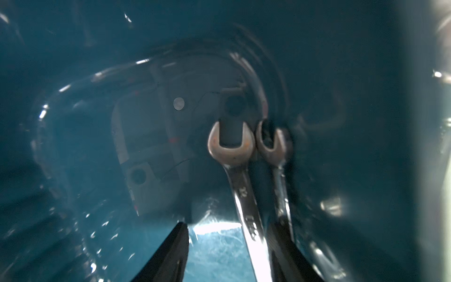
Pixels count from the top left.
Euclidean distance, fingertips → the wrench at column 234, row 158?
0.043 m.
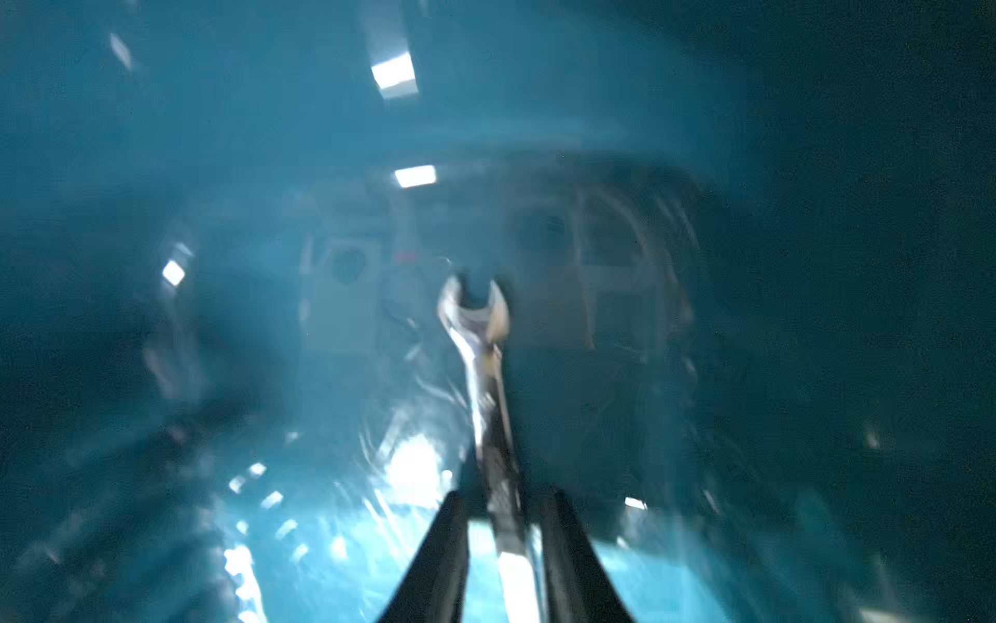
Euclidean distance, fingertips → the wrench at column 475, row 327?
0.049 m.
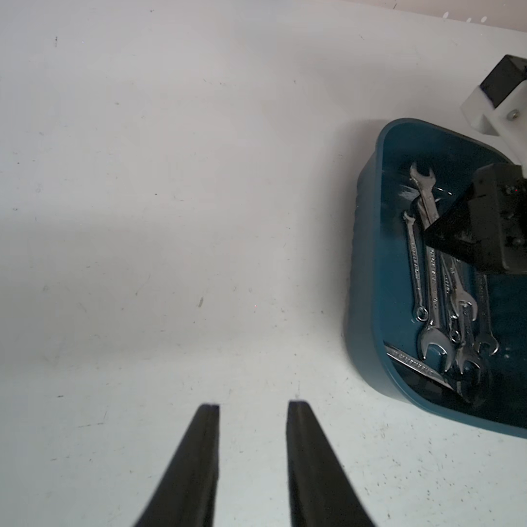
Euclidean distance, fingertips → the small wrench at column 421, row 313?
0.262 m.
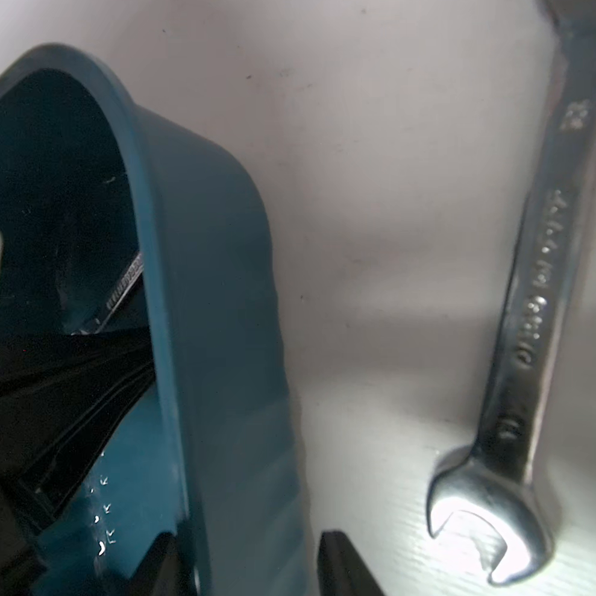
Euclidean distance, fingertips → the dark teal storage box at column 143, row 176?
0.083 m.
